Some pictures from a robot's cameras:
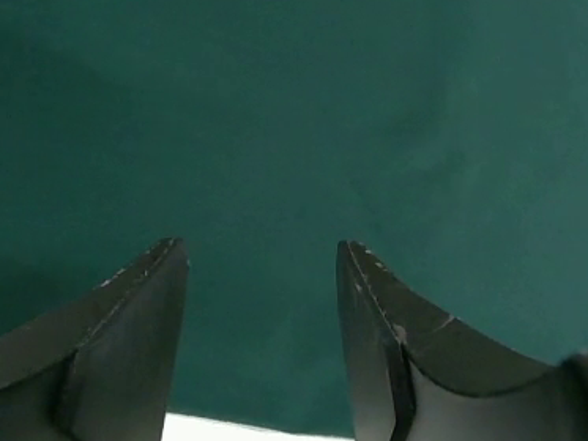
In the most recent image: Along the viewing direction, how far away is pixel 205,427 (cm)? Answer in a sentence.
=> It's about 22.4cm away.
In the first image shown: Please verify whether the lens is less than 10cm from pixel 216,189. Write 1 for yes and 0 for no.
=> 0
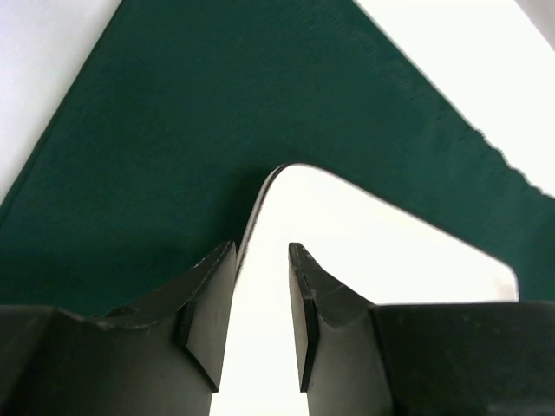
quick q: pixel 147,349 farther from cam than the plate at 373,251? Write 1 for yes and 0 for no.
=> 0
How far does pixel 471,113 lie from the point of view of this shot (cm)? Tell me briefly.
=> Estimated at 32.4cm.
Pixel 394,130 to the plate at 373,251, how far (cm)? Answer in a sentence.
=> It comes to 10.2cm.
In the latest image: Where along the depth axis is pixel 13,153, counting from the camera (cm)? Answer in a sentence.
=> Pixel 13,153 sits about 15.8cm away.
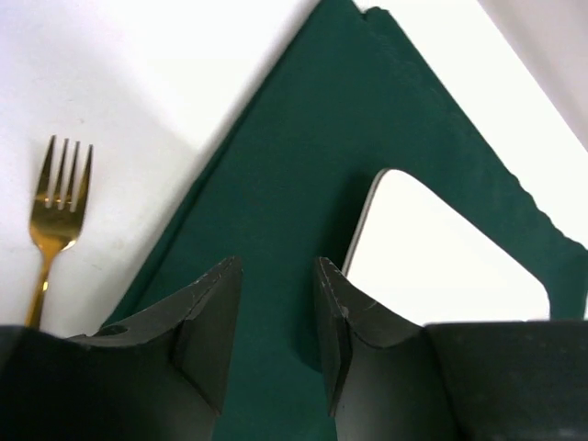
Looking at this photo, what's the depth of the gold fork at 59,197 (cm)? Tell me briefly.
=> Roughly 18.6cm from the viewpoint.
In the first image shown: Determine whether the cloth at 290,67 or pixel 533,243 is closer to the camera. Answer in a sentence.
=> That's the cloth at 290,67.
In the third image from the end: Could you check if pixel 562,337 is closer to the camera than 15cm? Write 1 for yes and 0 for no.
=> 0
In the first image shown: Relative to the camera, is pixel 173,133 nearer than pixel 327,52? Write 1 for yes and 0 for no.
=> 1
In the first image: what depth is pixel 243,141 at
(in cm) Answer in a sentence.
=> It's 23.1cm away.
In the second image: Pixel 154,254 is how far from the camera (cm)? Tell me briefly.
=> Looks like 18.0cm.
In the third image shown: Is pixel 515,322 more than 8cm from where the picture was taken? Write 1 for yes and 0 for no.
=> 0
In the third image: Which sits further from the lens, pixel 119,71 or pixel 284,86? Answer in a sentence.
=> Pixel 284,86 is more distant.
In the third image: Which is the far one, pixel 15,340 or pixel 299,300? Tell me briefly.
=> Pixel 299,300, by depth.
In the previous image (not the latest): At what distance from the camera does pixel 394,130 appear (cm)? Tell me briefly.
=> 26.8cm or so.
